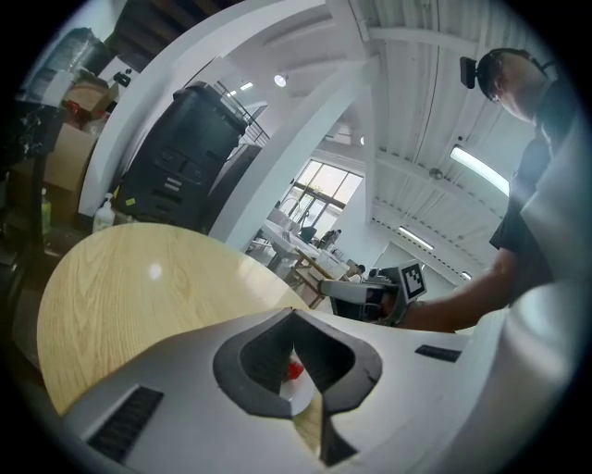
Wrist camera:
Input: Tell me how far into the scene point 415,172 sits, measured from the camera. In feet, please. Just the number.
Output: 5.4
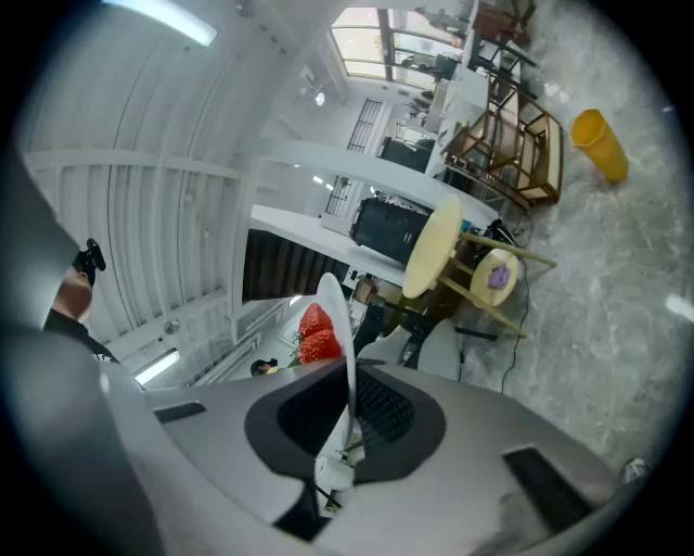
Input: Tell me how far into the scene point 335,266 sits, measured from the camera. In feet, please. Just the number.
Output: 10.8
